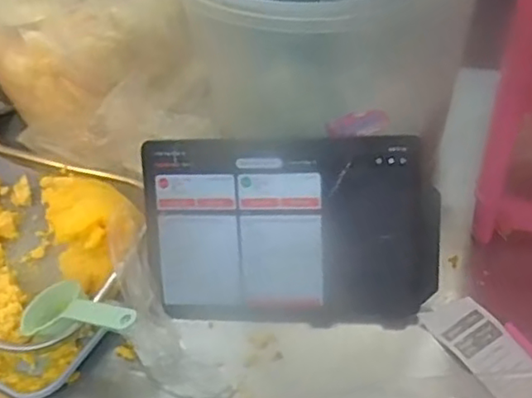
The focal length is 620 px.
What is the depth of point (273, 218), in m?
0.561
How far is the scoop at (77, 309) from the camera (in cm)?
54.2
